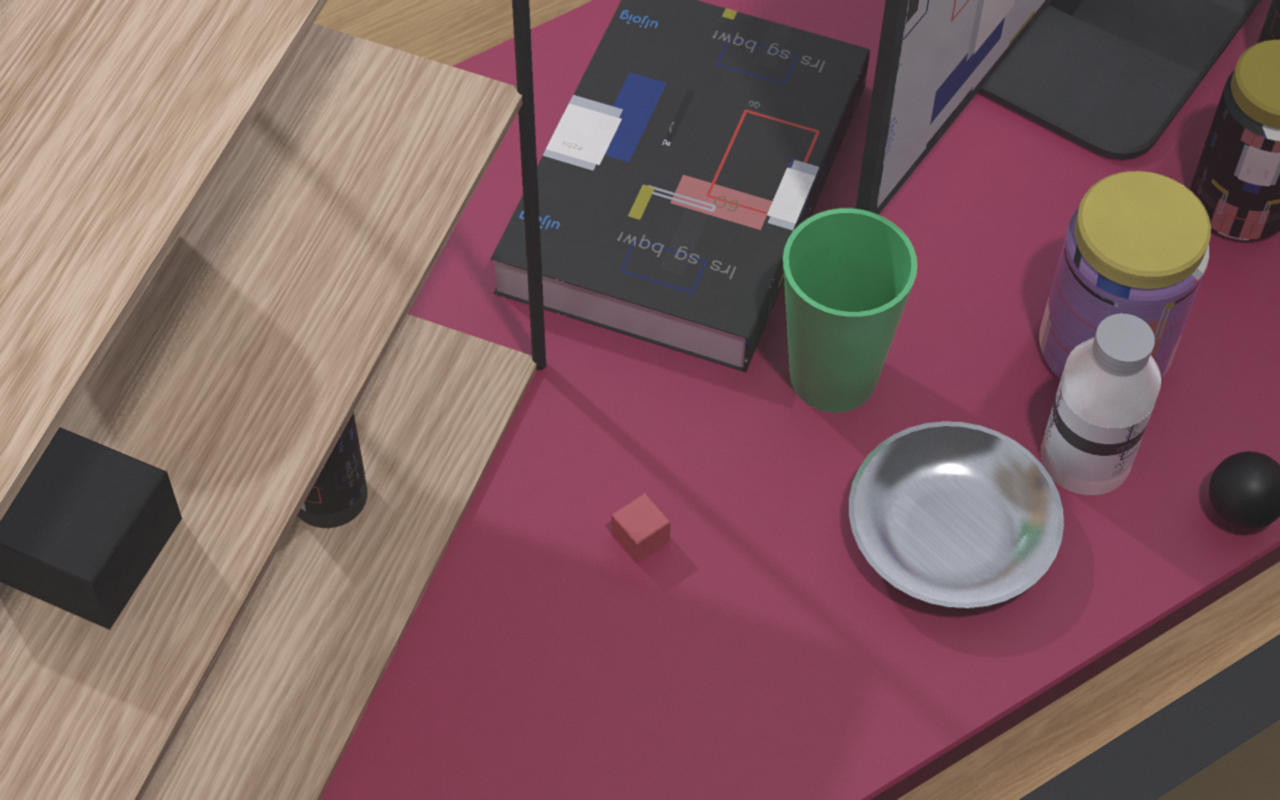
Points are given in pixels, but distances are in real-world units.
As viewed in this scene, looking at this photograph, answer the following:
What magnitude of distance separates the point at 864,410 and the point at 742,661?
0.17 metres

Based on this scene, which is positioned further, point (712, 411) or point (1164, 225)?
point (712, 411)

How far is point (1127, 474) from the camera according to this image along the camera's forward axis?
1269 mm

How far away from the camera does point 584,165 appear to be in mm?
1347

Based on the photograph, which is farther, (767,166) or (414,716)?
(767,166)

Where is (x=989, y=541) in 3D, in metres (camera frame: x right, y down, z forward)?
(0.191, 0.077, 1.247)

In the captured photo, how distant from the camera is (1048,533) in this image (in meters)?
1.24

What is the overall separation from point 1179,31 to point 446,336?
1.666ft

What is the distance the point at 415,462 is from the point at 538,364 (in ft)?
0.31

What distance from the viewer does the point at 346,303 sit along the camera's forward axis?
1039 millimetres

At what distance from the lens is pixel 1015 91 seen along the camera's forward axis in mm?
1413

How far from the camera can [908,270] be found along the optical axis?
1222 mm

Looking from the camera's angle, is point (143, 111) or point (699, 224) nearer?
point (143, 111)

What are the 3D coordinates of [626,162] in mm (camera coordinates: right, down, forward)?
(-8, -140, 1348)

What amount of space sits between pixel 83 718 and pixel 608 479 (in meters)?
0.41

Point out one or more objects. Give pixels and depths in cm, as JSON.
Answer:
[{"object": "book", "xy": [685, 175], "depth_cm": 134.3}, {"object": "cup", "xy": [847, 280], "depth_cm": 127.7}]

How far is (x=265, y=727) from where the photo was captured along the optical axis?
3.874ft

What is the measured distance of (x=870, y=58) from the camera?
4.722 ft
